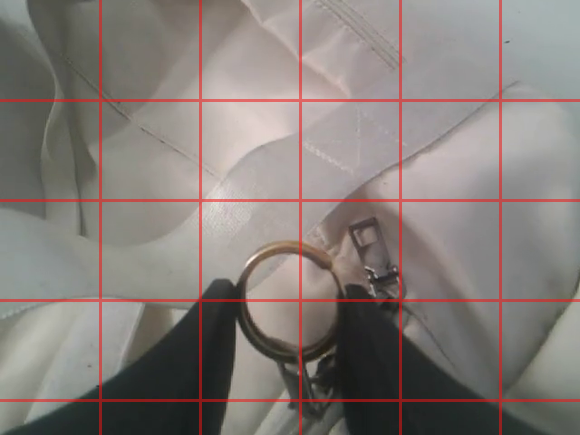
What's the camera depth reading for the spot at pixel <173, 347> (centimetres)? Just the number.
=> 8.1
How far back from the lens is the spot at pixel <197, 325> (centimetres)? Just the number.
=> 8.9
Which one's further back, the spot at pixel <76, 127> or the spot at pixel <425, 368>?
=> spot at pixel <76, 127>
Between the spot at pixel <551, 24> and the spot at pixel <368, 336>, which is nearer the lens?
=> spot at pixel <368, 336>
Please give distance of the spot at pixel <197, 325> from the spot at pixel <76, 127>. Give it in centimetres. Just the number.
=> 21.8
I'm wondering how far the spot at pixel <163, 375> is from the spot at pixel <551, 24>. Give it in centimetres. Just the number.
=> 30.1
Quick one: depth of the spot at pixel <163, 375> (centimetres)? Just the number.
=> 7.3
